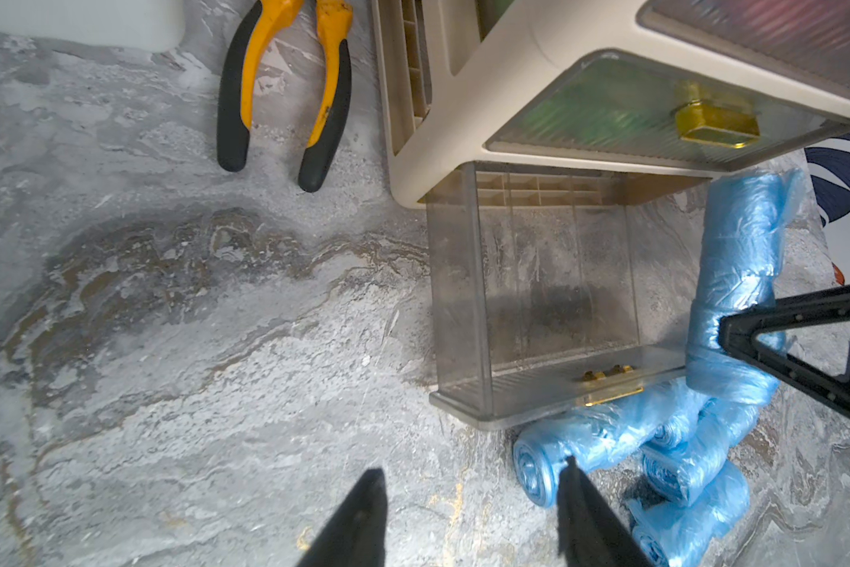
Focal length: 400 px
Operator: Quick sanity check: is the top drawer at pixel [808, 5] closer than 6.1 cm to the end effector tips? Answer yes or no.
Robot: no
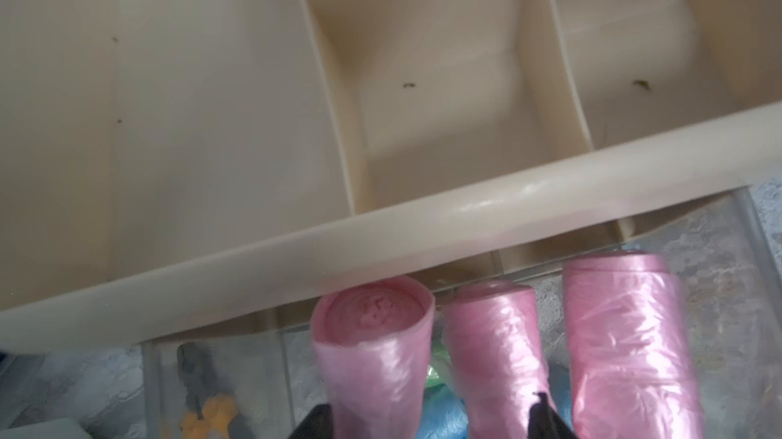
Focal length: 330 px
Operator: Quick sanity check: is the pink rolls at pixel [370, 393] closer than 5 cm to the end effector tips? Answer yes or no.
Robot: yes
